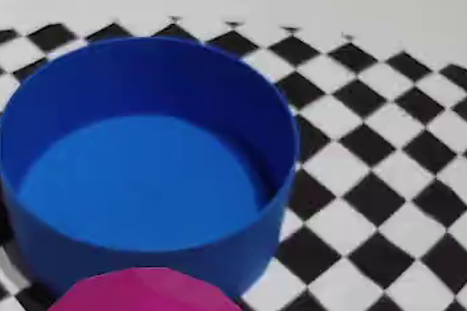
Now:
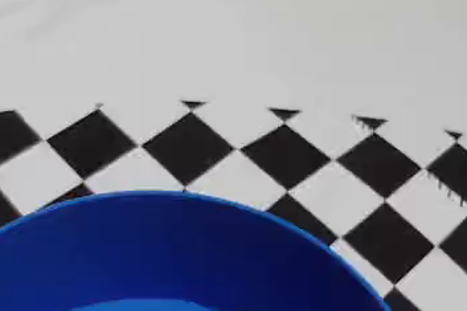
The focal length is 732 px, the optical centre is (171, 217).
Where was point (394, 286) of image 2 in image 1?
[298, 112]
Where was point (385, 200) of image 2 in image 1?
[295, 69]
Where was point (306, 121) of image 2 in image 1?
[246, 27]
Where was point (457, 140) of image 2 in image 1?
[350, 40]
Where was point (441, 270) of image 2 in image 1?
[331, 106]
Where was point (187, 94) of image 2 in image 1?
[171, 14]
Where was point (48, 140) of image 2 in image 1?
[85, 38]
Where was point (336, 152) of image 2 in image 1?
[266, 44]
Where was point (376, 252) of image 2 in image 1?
[287, 95]
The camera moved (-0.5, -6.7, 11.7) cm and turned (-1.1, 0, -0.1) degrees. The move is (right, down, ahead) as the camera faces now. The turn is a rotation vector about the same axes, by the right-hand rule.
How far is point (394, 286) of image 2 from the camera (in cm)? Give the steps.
Same point in image 1: (298, 112)
Lens distortion: too large to triangulate
Depth ~ 17.9 cm
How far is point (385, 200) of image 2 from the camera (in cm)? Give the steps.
Same point in image 1: (295, 69)
Lens distortion: too large to triangulate
Depth ~ 19.7 cm
